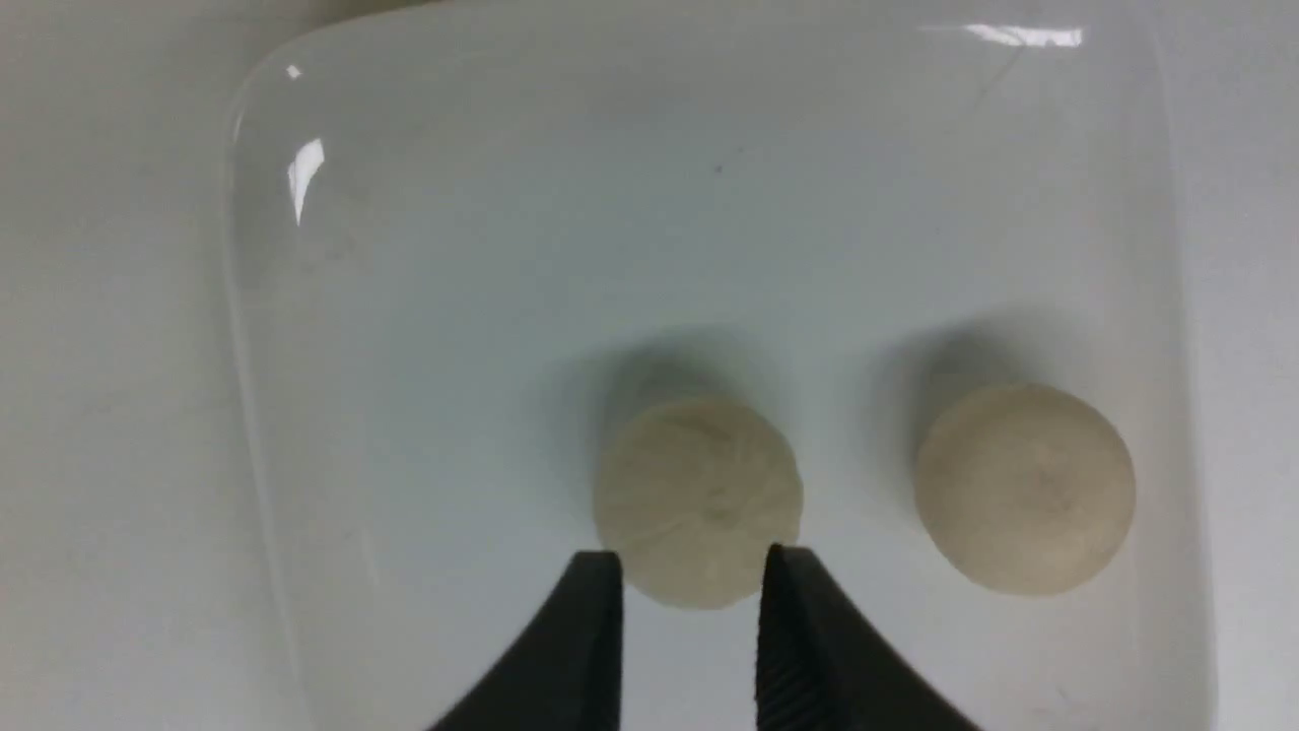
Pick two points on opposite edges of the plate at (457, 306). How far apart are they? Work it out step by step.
Actual span ≈ 26.1 cm
Opposite edges: (243, 365), (1185, 365)
Span in the image = 1185 − 243 = 942 px
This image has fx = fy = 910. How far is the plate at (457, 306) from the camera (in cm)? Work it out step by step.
Depth = focal length × actual span / span in the image = 910 × 26.1 / 942 = 25.2 cm
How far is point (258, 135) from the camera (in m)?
0.241
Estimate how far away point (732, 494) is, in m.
0.214
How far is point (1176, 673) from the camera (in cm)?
26.7
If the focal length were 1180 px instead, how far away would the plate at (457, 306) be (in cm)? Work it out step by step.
Depth = focal length × actual span / span in the image = 1180 × 26.1 / 942 = 32.7 cm
